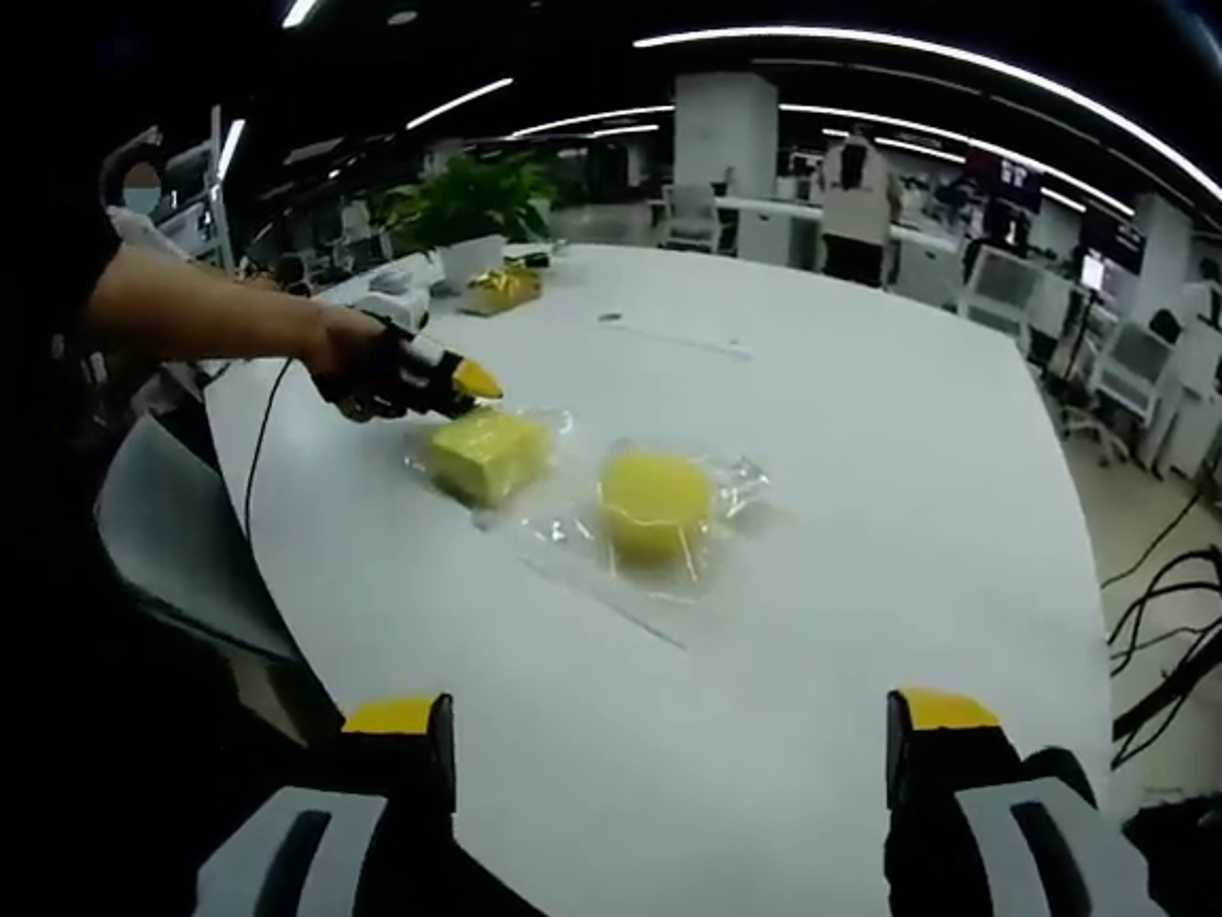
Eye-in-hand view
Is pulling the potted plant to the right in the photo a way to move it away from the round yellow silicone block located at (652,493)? No
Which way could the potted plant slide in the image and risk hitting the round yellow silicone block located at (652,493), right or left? Right
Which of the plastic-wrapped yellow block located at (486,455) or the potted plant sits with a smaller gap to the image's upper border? The potted plant
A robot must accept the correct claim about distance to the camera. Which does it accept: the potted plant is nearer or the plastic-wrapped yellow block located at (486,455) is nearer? The plastic-wrapped yellow block is nearer
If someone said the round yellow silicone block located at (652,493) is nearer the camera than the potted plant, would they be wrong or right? Right
